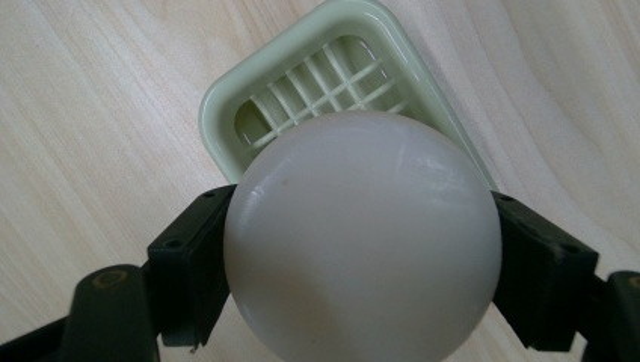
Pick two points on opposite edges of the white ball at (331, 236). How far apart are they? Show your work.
True size ~ 6.4 cm
Opposite edges: (225, 236), (498, 236)
Size in pixels = 498 - 225 = 273 px
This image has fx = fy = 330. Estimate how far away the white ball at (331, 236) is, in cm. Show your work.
Distance = focal length * true size / size in pixels = 330 * 6.4 / 273 = 7.7 cm
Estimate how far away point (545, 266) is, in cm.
6.6
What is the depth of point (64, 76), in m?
0.155
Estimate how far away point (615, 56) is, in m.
0.139
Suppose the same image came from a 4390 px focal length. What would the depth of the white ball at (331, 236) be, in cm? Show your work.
Distance = focal length * true size / size in pixels = 4390 * 6.4 / 273 = 102.9 cm
